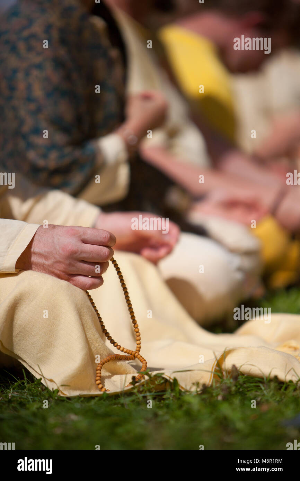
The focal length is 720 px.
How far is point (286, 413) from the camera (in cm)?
89.6
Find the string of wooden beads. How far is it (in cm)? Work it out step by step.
Pixel: (114, 343)
Opposite edges: (112, 257), (126, 386)
Size in the image = √((126 - 112)² + (386 - 257)²) = 130 px
Actual size ≈ 19.0 cm
Depth = focal length · actual size / size in the image = 720 · 19.0 / 130 = 105.2 cm
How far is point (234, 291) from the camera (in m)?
1.44
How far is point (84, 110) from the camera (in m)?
1.57
